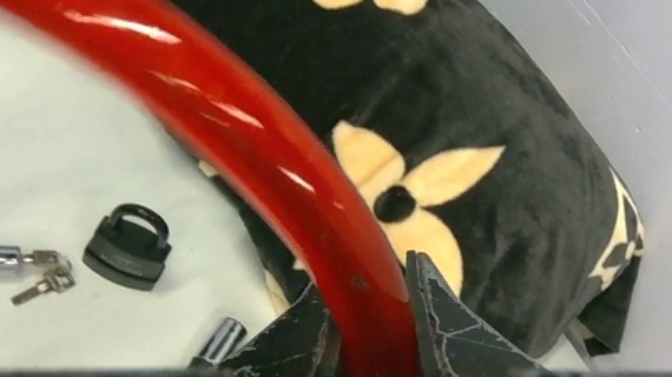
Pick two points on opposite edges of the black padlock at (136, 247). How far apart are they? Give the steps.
Physical size ≈ 5.1 cm
Edges: (97, 228), (164, 262)
Apparent size = √((164 - 97)² + (262 - 228)²) = 75 px
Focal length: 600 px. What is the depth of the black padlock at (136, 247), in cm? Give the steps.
Depth = focal length · physical size / apparent size = 600 · 5.1 / 75 = 40.8 cm
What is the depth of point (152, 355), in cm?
43.8
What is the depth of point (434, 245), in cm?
43.5
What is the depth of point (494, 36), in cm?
52.5
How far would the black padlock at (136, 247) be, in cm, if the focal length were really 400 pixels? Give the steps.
Depth = focal length · physical size / apparent size = 400 · 5.1 / 75 = 27.2 cm
